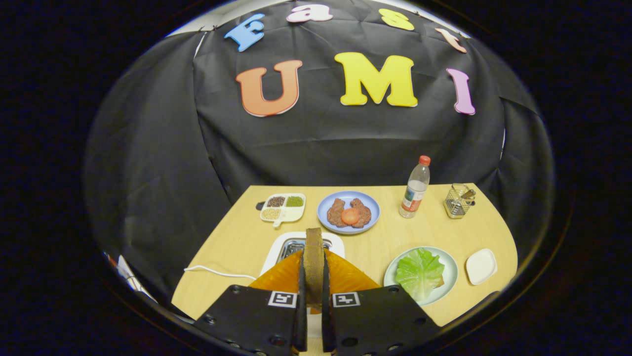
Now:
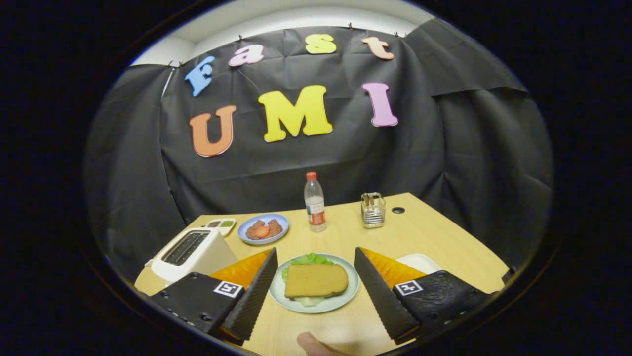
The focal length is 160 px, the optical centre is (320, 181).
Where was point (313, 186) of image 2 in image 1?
[424, 170]
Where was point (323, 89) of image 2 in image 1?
[410, 61]
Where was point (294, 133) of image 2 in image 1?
[377, 100]
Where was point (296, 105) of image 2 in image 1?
[381, 71]
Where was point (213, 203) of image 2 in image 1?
[265, 170]
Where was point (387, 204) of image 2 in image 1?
[458, 194]
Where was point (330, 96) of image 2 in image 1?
[415, 71]
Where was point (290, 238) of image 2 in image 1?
[382, 225]
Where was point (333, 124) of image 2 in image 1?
[418, 99]
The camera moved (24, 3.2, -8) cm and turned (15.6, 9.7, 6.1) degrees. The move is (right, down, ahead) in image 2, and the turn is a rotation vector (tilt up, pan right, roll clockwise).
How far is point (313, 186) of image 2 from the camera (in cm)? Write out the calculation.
Same point in image 1: (424, 170)
Lens distortion: too large to triangulate
Estimated depth ≈ 48.3 cm
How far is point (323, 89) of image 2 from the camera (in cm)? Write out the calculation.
Same point in image 1: (410, 61)
Lens distortion: too large to triangulate
Estimated depth ≈ 71.2 cm
